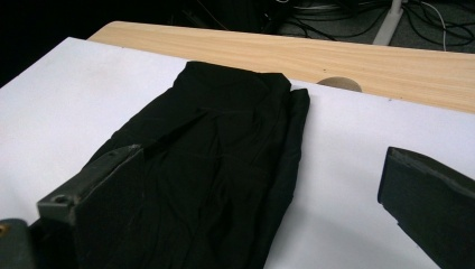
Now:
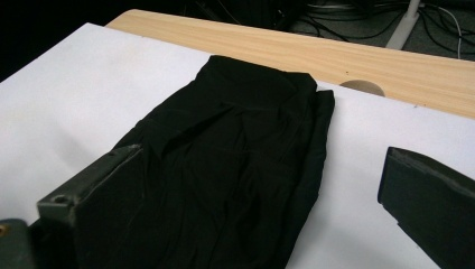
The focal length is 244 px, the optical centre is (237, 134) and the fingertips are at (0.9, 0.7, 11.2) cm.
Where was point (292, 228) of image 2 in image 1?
[267, 232]
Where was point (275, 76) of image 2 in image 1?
[249, 78]
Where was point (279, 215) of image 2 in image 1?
[252, 220]
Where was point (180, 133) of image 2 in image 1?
[155, 142]
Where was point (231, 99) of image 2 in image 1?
[206, 104]
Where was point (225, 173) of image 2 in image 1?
[200, 179]
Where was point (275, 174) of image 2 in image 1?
[247, 177]
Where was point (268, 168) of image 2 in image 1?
[240, 172]
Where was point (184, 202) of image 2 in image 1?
[159, 212]
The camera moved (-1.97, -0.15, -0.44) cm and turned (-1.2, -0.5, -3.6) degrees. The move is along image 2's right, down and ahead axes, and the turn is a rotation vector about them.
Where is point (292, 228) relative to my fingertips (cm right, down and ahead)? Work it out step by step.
In image 1: (267, 232)
Lens distortion: small
Corrected for the turn = (267, 232) rotated by (1.2, 0.5, 3.6) degrees = (263, 228)
Parallax in x = 263 - 292 = -29 px
Pixels from centre = 263 - 237 = 26 px
Depth = (focal length × move right - pixels from centre × move ahead) / parallax = (244 × (-1.97) - 26 × (-0.44)) / (-29) = (-480.68 - (-11.44)) / (-29) = -469.24 / (-29) = 16.2 cm
Right of the camera = (x - centre x) × depth / focal length = (292 - 237) × 16.2 / 244 = 3.7 cm
Down from the camera = (y - centre y) × depth / focal length = (228 - 134) × 16.2 / 244 = 6.2 cm
Offset = (right, down, depth) - fingertips = (3.7, 6.2, 16.2) - (0.9, 0.7, 11.2) = (2.8, 5.5, 5.0) cm
Between the fingers? no
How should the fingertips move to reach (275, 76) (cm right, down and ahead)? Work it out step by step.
In image 1: (249, 78)
Lens distortion: small
Corrected for the turn = (249, 78) rotated by (1.2, 0.5, 3.6) degrees = (255, 74)
Parallax in x = 255 - 275 = -20 px
Pixels from centre = 255 - 237 = 18 px
Depth = (focal length × move right - pixels from centre × move ahead) / parallax = (244 × (-1.97) - 18 × (-0.44)) / (-20) = (-480.68 - (-7.92)) / (-20) = -472.76 / (-20) = 23.6 cm
Right of the camera = (x - centre x) × depth / focal length = (275 - 237) × 23.6 / 244 = 3.7 cm
Down from the camera = (y - centre y) × depth / focal length = (76 - 134) × 23.6 / 244 = -5.6 cm
Offset = (right, down, depth) - fingertips = (3.7, -5.6, 23.6) - (0.9, 0.7, 11.2) = (2.8, -6.3, 12.4) cm
Between the fingers? no
